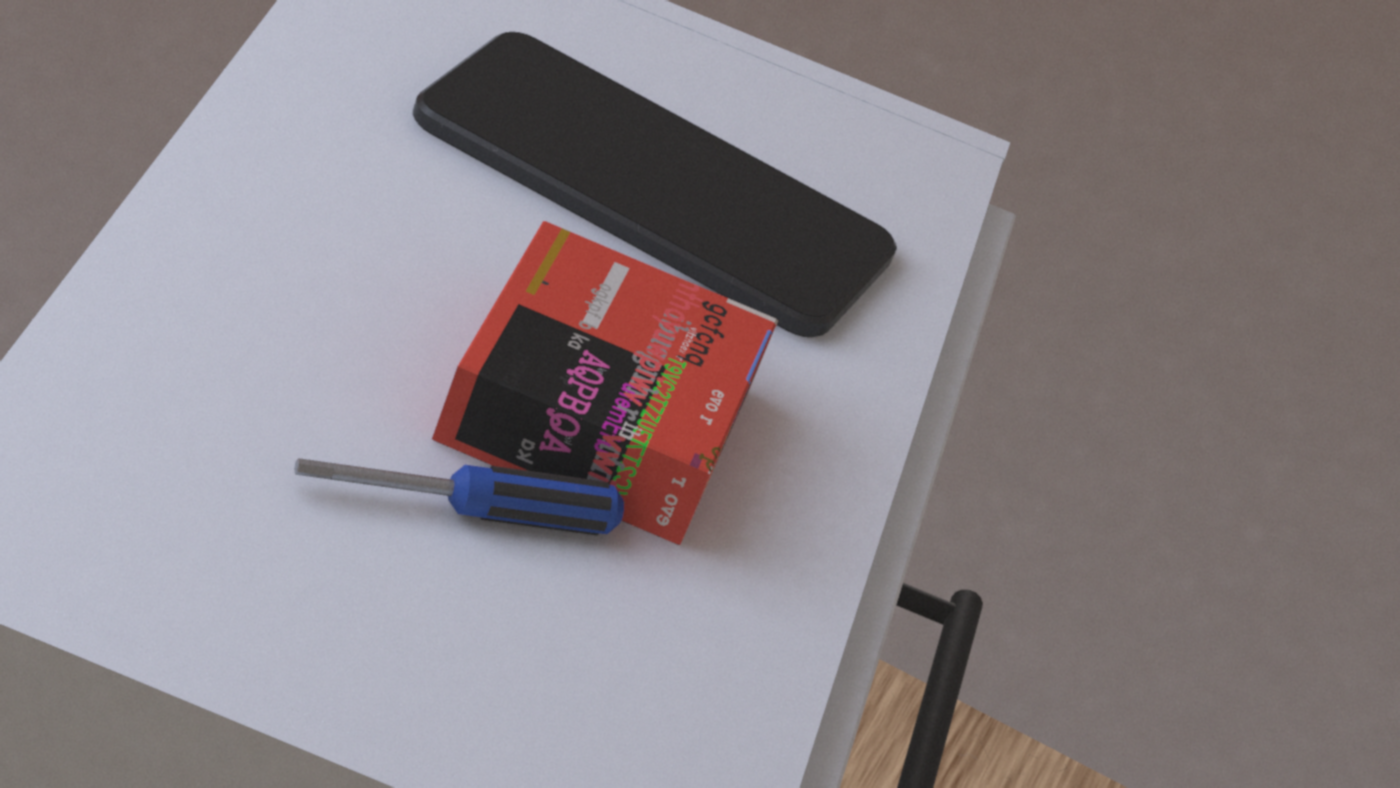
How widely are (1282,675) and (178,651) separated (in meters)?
2.505

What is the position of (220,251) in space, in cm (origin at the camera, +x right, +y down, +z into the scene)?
(-14.2, -4.2, 103.4)

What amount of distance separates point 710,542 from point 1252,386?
2753 mm

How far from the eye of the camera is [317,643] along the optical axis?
910mm

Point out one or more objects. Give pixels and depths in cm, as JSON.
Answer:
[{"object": "phone", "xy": [657, 182], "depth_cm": 112.7}]

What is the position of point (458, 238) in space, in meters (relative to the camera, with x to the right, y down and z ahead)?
(-0.075, -0.048, 1.080)

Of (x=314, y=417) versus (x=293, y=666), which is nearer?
(x=293, y=666)

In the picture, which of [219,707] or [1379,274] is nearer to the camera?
[219,707]

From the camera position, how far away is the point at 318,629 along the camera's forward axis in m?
0.914

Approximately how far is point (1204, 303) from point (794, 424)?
278.6 centimetres

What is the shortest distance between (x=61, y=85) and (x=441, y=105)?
7.761 ft

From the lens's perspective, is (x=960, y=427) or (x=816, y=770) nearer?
(x=816, y=770)

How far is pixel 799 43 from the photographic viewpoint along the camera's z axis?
3962 mm

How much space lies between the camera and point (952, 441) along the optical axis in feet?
11.236

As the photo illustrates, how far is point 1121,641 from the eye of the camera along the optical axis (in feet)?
10.670

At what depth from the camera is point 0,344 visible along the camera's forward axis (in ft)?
10.055

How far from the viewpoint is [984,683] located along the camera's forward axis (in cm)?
313.5

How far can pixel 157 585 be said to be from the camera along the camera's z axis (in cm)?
90.7
